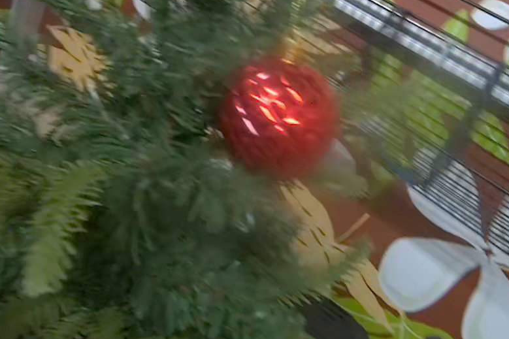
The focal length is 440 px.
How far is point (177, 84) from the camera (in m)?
0.208
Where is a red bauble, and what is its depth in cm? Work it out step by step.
Pixel: (276, 118)
Endpoints: (223, 102), (336, 134)
Apparent size = sqrt((336 - 223)^2 + (134 - 102)^2) = 117 px
Real size ≈ 5.1 cm
Distance from the camera = focal length * real size / apparent size = 440 * 5.1 / 117 = 19.2 cm
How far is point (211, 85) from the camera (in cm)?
20.0
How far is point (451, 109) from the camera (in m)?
0.516
